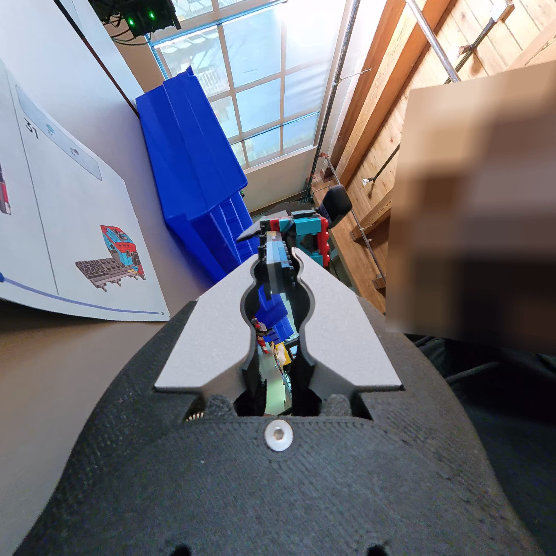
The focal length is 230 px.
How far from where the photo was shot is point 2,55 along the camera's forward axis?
120mm

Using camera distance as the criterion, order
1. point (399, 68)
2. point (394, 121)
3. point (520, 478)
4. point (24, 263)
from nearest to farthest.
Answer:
point (24, 263)
point (520, 478)
point (399, 68)
point (394, 121)

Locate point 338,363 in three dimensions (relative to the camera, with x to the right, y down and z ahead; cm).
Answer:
(1.8, 2.5, 6.9)

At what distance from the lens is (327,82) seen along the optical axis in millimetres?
3264

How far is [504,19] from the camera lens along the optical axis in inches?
72.70

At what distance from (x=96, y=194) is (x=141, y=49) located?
2943 millimetres

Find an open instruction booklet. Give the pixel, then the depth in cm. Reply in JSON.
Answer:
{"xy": [75, 225], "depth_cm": 11.7}

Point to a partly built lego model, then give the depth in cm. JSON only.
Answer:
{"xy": [296, 233], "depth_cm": 15.4}

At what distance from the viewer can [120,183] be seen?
0.194 meters

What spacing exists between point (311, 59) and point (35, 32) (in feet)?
12.373

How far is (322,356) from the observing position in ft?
0.235

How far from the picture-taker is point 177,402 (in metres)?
0.060

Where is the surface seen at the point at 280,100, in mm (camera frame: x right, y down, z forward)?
(39, -2516, 3303)

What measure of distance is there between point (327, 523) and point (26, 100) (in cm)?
20.3

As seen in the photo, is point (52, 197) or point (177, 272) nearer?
point (52, 197)

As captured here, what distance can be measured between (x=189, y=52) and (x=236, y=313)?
3318mm

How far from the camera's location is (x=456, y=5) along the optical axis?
210.6cm

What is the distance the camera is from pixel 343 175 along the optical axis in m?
4.679

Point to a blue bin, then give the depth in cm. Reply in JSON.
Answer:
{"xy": [192, 168], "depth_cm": 27.5}

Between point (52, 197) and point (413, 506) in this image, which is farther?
point (52, 197)
